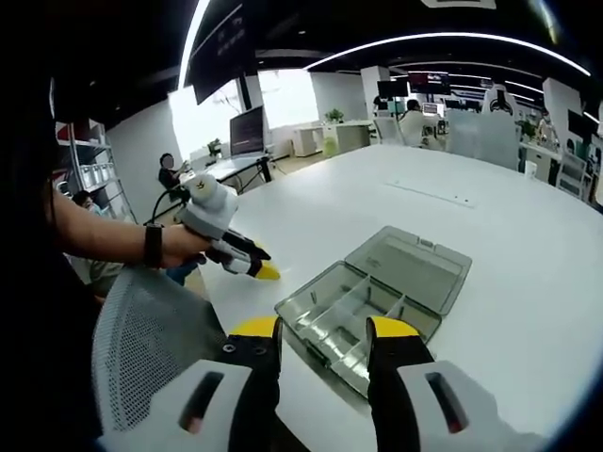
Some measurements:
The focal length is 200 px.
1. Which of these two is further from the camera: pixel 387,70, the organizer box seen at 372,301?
pixel 387,70
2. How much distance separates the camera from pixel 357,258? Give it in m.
0.293
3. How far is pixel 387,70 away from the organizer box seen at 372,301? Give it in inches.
286.2
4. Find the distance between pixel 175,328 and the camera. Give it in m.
0.197
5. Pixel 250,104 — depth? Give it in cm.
84.6
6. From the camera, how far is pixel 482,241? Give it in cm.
29.8
